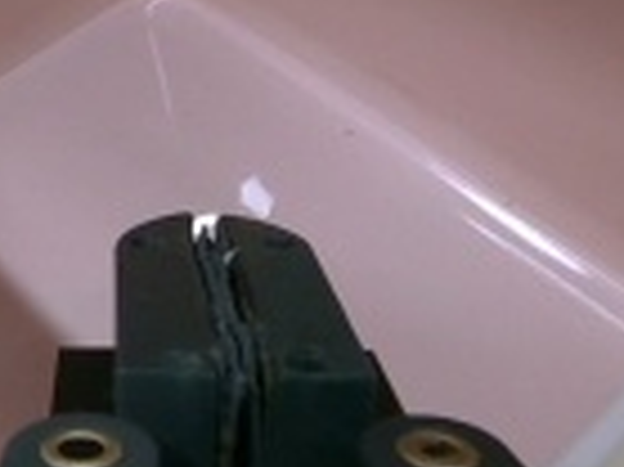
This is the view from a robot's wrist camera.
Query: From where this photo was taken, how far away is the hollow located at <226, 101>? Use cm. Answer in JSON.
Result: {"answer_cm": 28.6}
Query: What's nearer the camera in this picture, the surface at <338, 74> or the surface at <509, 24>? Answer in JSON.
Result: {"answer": "surface at <509, 24>"}
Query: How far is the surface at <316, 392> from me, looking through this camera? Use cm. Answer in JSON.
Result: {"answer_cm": 7.8}
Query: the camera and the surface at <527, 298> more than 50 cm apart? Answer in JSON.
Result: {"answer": false}
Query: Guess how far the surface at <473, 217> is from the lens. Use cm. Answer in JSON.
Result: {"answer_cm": 26.0}
